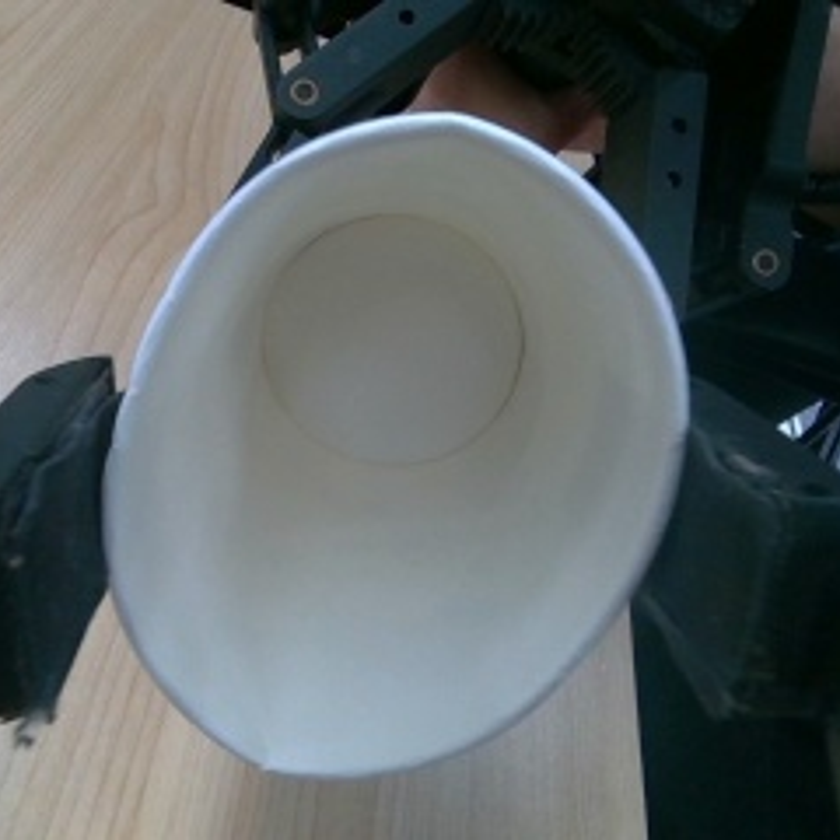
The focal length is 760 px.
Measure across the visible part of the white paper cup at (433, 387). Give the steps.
Physical size ≈ 7.5 cm
Opposite edges: (206, 729), (575, 175)
Size in the image = √((575 - 206)² + (729 - 175)²) = 666 px
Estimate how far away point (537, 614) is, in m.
0.098
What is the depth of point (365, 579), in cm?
11.9
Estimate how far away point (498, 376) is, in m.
0.152
